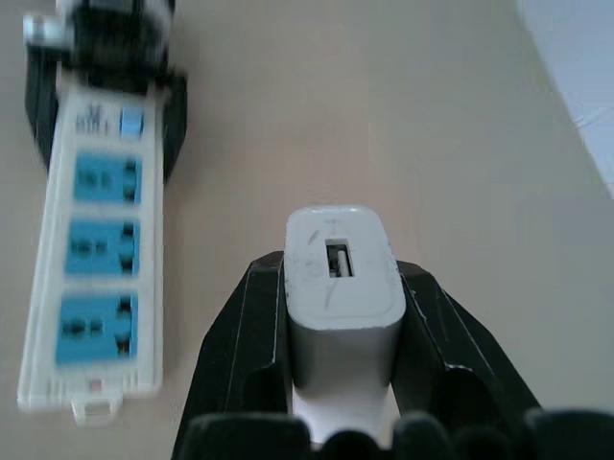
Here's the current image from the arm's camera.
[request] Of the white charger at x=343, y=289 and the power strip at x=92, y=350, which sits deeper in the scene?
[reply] the power strip
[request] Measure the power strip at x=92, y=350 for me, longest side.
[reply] 0.194 m
